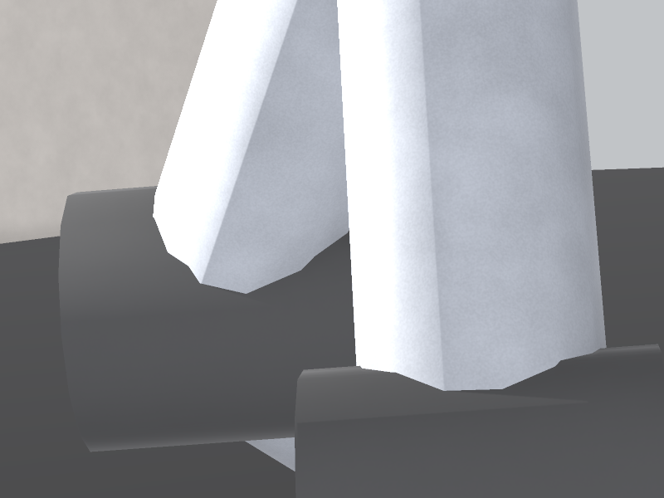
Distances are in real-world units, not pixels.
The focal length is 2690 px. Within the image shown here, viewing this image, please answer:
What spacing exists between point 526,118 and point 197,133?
0.176 metres

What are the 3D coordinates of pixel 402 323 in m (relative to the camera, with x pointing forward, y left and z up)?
(0.766, -0.020, -0.021)

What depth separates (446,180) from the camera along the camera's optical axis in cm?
77.1

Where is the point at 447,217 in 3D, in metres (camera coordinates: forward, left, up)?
(0.768, -0.033, 0.009)

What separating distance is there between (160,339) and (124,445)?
5.6 cm

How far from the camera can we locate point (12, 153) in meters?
4.997

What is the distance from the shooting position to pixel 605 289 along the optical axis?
3070mm

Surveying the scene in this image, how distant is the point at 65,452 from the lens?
2069 millimetres

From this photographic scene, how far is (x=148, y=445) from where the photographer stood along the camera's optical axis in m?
0.973

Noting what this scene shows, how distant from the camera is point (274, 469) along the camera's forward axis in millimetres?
1896

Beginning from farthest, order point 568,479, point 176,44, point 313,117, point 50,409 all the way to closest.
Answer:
1. point 176,44
2. point 50,409
3. point 313,117
4. point 568,479

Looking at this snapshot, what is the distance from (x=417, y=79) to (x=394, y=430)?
108mm

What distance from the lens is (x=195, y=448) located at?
6.672ft

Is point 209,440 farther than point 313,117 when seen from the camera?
Yes

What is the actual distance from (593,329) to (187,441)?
0.238 meters

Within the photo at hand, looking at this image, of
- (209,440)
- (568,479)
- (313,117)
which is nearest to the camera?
(568,479)

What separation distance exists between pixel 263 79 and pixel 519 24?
13.2 cm

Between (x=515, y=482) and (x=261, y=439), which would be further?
(x=261, y=439)

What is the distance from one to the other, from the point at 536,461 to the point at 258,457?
1.236 metres

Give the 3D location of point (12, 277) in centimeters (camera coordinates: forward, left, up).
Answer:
(404.9, 48.0, -4.3)

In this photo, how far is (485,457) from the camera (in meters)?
0.734

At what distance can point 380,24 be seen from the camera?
2.611ft

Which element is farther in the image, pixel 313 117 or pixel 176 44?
pixel 176 44
